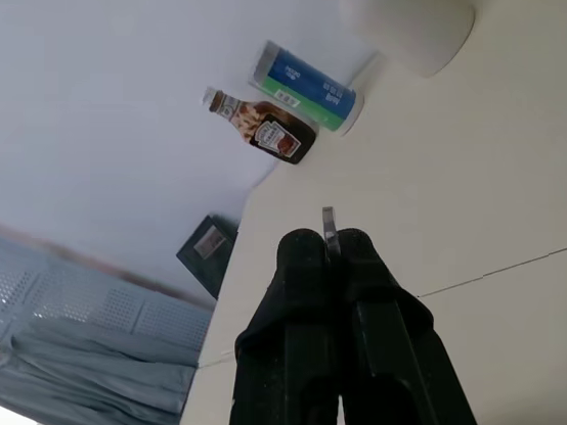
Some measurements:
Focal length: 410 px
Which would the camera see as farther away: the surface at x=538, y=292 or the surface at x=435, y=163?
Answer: surface at x=435, y=163
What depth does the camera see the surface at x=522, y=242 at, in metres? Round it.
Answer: 0.23
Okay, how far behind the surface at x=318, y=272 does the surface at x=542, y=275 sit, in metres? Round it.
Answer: 0.14
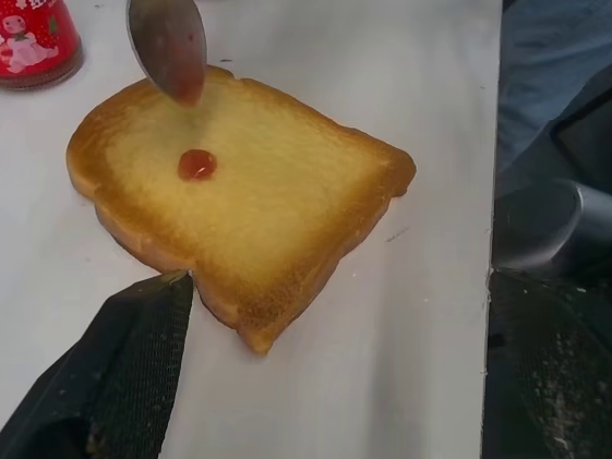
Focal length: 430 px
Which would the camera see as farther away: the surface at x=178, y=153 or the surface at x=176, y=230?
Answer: surface at x=178, y=153
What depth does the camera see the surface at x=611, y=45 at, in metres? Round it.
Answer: 0.64
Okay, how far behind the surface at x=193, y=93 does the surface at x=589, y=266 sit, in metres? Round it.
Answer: 0.19
